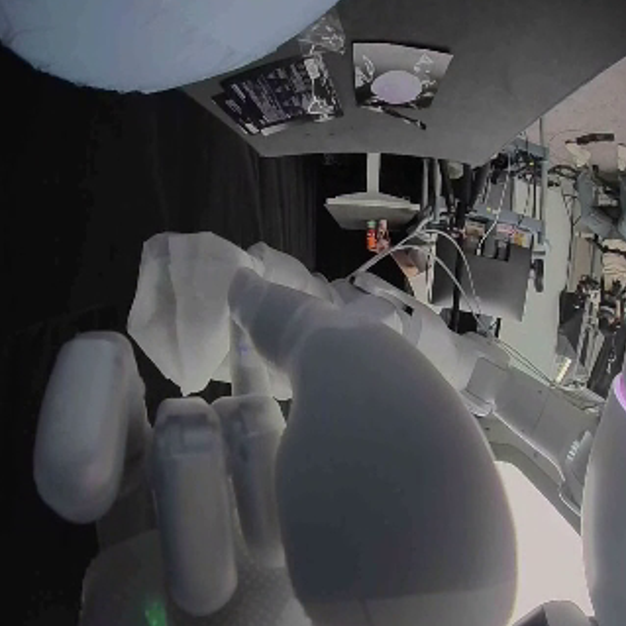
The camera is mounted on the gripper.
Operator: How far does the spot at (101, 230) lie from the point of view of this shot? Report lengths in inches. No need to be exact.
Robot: 21 in
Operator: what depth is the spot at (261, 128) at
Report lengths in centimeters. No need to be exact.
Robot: 51 cm
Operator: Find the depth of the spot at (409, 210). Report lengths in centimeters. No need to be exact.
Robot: 163 cm
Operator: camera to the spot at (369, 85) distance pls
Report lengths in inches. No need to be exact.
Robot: 15 in
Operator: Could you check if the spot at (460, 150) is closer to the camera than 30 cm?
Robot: No
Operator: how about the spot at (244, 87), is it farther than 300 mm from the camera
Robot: Yes
